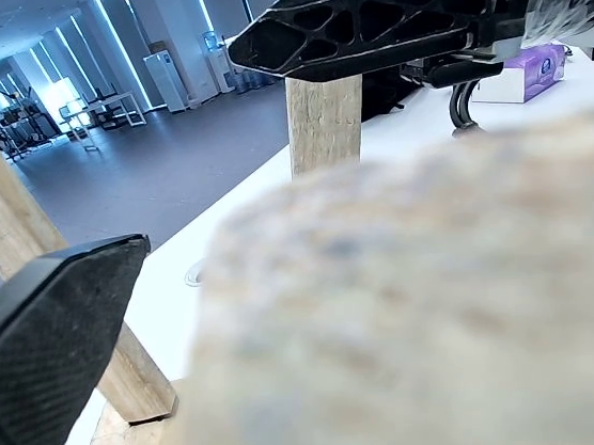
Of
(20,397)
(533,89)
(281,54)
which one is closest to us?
(20,397)

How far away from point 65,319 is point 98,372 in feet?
0.06

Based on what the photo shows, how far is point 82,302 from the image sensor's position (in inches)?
2.60

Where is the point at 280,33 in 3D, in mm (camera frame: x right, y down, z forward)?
(-5, -58, 101)

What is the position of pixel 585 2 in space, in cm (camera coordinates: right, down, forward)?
(10.3, -7.8, 11.5)

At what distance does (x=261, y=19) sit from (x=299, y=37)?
13 mm

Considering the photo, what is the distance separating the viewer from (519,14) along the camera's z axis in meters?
0.10

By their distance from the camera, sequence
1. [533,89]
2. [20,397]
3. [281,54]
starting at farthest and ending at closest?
1. [533,89]
2. [281,54]
3. [20,397]

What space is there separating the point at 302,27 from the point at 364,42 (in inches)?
0.78

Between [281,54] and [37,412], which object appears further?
[281,54]

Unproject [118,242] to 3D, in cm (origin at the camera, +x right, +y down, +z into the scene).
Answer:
(-4.5, 0.5, 8.1)

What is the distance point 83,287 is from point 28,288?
10 millimetres

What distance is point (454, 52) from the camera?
111mm

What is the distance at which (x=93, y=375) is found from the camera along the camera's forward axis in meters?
0.07

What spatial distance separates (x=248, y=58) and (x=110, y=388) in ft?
0.73

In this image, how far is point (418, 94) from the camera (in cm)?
68.7

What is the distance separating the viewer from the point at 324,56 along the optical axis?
0.342ft

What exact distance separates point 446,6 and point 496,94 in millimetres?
549

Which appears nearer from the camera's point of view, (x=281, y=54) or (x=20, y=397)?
(x=20, y=397)

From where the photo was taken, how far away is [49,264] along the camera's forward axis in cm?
6.5

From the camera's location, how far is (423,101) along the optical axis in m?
0.65

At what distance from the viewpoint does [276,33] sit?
0.331 feet
